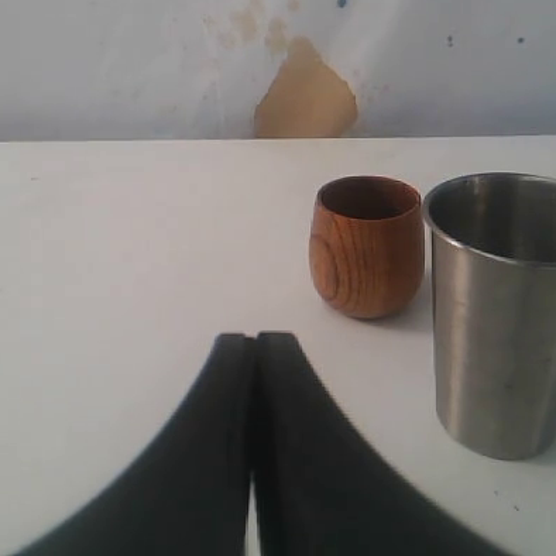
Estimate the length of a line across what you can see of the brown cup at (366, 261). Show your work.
True size ≈ 9.0 cm
Opposite edges: (366, 177), (366, 318)
Apparent size = 318 - 177 = 141 px
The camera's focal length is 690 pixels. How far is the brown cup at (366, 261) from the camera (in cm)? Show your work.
Distance from the camera = focal length · true size / apparent size = 690 · 9.0 / 141 = 44.0 cm
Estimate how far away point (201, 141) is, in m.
0.728
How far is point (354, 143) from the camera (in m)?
0.715
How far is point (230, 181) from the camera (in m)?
0.641
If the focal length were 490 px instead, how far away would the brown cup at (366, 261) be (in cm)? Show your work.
Distance from the camera = focal length · true size / apparent size = 490 · 9.0 / 141 = 31.3 cm
